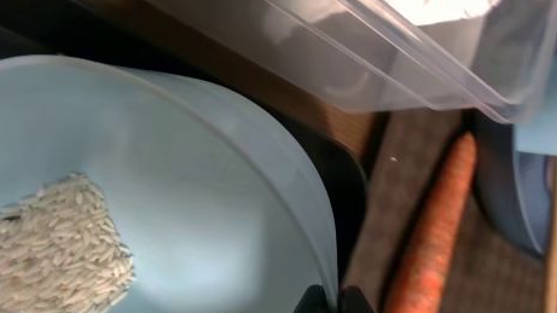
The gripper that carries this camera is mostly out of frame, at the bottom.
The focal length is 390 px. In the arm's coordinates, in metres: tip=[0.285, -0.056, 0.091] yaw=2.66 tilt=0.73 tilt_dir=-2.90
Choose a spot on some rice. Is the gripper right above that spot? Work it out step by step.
Rice: at (45, 271)
Spot straight below the gripper: (246, 263)
Gap right in the picture ≈ -0.059 m
Gap up in the picture ≈ -0.002 m
Picture right, in the arm's axes = (cos(yaw), sin(yaw)) = (cos(2.66), sin(2.66)) = (-0.886, 0.463)
Picture up, in the arm's axes = (-sin(yaw), cos(yaw)) = (-0.463, -0.886)
Move = gap right × picture right + gap up × picture up = -0.059 × (-0.886, 0.463) + (-0.002) × (-0.463, -0.886) = (0.053, -0.026) m
Target = tip + move = (0.285, -0.056) + (0.053, -0.026) = (0.338, -0.082) m
Length of the move = √(0.053² + (-0.026)²) = 0.059 m
Lined up (within 0.02 m)? 0.059 ≥ 0.02, so no
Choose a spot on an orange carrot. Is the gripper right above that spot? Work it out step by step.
Orange carrot: at (411, 311)
Spot straight below the gripper: (246, 263)
Gap right in the picture ≈ 0.105 m
Gap up in the picture ≈ -0.043 m
Picture right, in the arm's axes = (cos(yaw), sin(yaw)) = (cos(2.66), sin(2.66)) = (-0.886, 0.463)
Picture up, in the arm's axes = (-sin(yaw), cos(yaw)) = (-0.463, -0.886)
Move = gap right × picture right + gap up × picture up = 0.105 × (-0.886, 0.463) + (-0.043) × (-0.463, -0.886) = (-0.073, 0.087) m
Target = tip + move = (0.285, -0.056) + (-0.073, 0.087) = (0.212, 0.031) m
Length of the move = √((-0.073)² + 0.087²) = 0.114 m
Lined up (within 0.02 m)? 0.114 ≥ 0.02, so no
